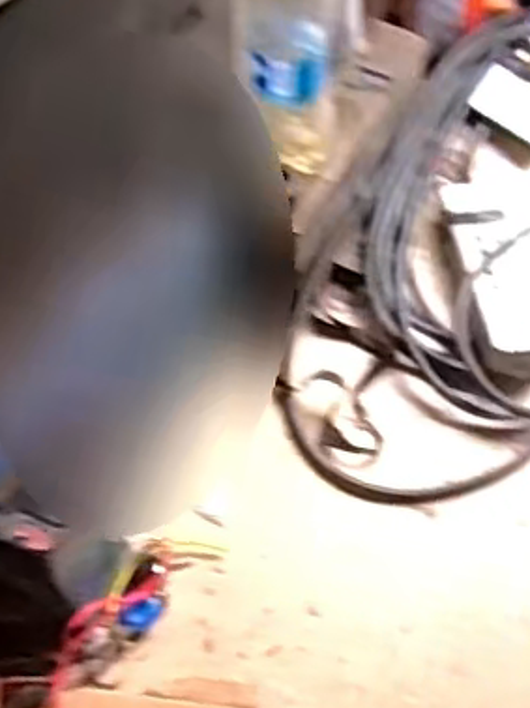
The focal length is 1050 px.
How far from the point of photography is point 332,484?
0.858 metres

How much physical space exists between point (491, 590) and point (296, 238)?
0.327 meters

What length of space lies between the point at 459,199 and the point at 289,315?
0.724 ft

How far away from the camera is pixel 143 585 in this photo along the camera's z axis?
791mm

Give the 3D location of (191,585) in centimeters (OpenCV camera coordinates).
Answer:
(-5.7, 18.2, 81.2)

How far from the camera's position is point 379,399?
2.899ft

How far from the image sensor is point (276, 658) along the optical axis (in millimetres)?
782

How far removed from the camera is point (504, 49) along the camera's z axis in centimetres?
107.4

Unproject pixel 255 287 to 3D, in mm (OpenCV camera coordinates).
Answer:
(-7, -53, 859)

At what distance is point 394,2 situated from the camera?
41.25 inches

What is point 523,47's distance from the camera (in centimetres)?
107.5

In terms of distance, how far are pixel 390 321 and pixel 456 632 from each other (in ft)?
0.876

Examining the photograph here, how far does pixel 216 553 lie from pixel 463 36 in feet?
1.902

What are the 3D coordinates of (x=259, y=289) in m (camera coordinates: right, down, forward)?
(-0.004, -0.052, 0.861)

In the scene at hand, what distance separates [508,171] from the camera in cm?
101.9

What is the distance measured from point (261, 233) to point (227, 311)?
0.222 feet

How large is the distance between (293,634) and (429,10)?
623 mm

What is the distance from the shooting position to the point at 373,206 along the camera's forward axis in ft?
3.119
